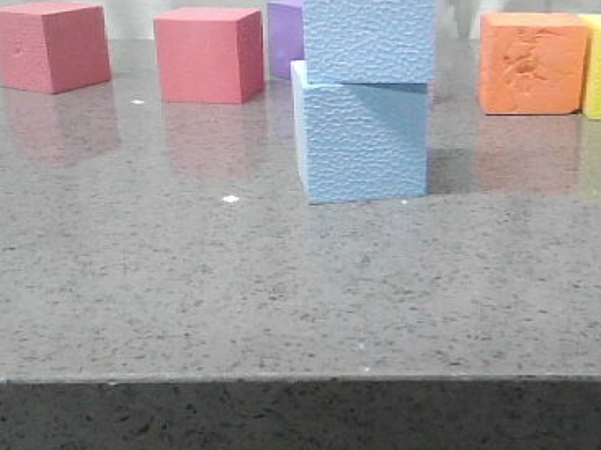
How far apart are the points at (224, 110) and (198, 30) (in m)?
0.06
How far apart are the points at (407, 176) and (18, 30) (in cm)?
37.6
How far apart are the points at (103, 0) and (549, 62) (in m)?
0.52
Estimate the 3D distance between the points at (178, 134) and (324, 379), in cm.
38.4
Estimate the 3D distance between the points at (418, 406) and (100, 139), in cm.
48.4
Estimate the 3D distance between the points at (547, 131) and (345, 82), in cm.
22.0
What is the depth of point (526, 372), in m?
0.26
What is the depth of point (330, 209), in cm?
39.4
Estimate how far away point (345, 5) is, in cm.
35.8
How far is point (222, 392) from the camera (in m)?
0.26
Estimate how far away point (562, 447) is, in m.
0.27
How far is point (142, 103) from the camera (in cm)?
88.7
